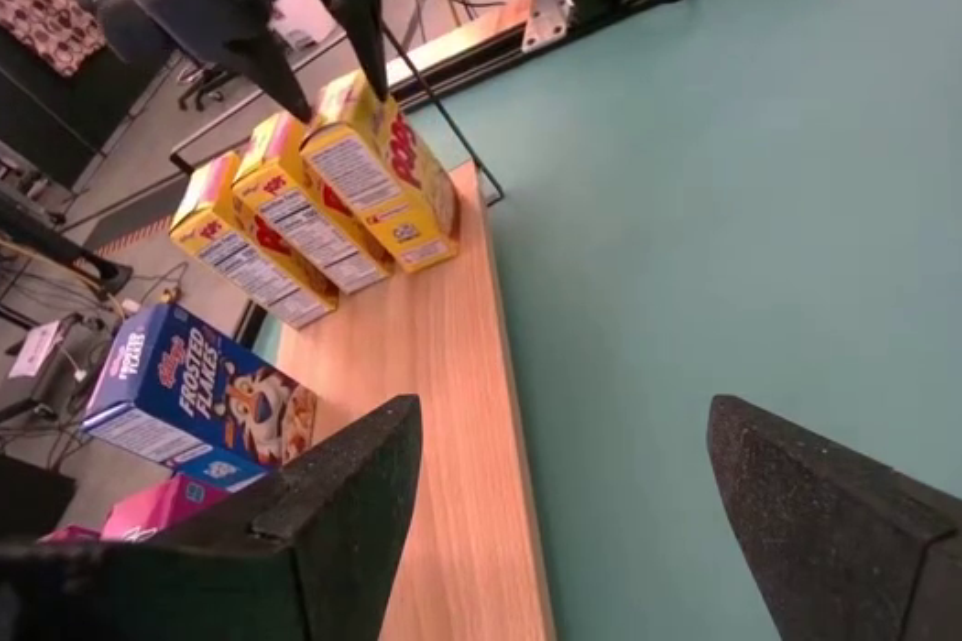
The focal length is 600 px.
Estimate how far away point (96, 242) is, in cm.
391.6
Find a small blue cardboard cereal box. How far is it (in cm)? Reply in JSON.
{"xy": [196, 405], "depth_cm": 32.1}
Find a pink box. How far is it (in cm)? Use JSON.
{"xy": [167, 502], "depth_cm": 22.9}
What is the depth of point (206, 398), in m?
0.327
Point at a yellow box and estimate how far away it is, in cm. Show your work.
Pixel: (220, 231)
Edges: (191, 179), (300, 326)
Size in pixels = √((300 − 191)² + (326 − 179)²) = 183 px
Physical size ≈ 13.0 cm
Distance from the camera = focal length × physical size / size in pixels = 600 × 13.0 / 183 = 42.6 cm
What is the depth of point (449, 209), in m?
0.437
